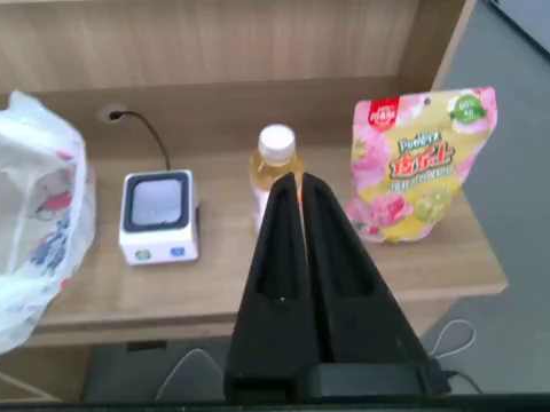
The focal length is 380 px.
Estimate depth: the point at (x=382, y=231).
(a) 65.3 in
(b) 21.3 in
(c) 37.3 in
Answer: b
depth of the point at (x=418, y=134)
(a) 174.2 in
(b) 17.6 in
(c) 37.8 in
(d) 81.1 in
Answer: b
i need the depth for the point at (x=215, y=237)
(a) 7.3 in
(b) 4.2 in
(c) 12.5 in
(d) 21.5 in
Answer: d
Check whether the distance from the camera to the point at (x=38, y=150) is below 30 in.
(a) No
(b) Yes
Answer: b
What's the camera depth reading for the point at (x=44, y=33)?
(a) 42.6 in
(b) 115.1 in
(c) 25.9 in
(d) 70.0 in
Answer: c
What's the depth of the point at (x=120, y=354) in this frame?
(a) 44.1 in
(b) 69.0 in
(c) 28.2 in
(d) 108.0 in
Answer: a
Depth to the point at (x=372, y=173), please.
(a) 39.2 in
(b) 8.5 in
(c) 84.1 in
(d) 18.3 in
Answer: d
